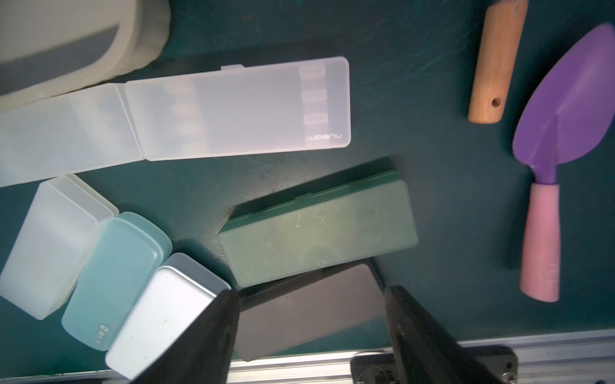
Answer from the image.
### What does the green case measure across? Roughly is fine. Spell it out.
Seven centimetres

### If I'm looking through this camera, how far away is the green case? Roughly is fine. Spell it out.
Twenty-one centimetres

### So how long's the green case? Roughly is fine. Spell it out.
Nineteen centimetres

